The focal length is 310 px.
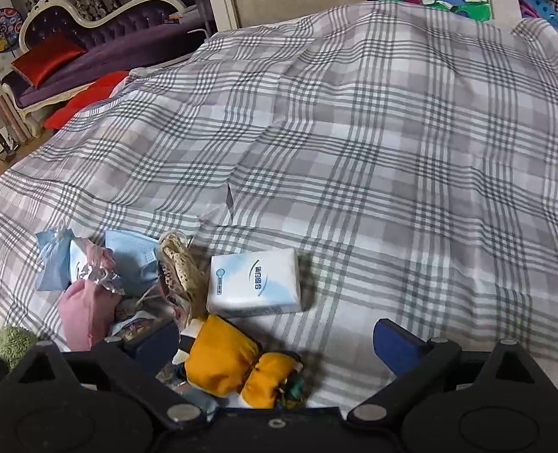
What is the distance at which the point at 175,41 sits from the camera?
105.3cm

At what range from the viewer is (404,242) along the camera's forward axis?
0.277 meters

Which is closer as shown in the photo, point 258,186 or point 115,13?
point 258,186

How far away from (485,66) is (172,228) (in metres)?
0.479

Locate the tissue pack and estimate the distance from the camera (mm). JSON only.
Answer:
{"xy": [256, 283], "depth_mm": 243}

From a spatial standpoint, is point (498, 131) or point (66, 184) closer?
point (498, 131)

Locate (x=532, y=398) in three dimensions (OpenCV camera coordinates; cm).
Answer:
(5.7, 3.7, 4.6)

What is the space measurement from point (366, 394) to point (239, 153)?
1.041 feet

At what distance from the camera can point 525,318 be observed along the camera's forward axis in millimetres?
213

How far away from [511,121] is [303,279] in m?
0.349

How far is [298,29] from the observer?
0.577 metres

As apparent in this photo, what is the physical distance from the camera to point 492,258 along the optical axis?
0.256 metres

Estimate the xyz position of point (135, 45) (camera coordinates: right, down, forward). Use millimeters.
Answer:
(-617, -796, 1119)

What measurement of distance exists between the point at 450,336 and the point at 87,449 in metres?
0.250

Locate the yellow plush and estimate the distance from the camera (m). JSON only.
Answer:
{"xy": [229, 355], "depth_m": 0.192}

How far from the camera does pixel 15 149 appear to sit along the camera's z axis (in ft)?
5.678

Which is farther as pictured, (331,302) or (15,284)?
(15,284)

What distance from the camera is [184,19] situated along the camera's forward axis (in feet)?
3.906

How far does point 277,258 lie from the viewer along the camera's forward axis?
0.830 ft
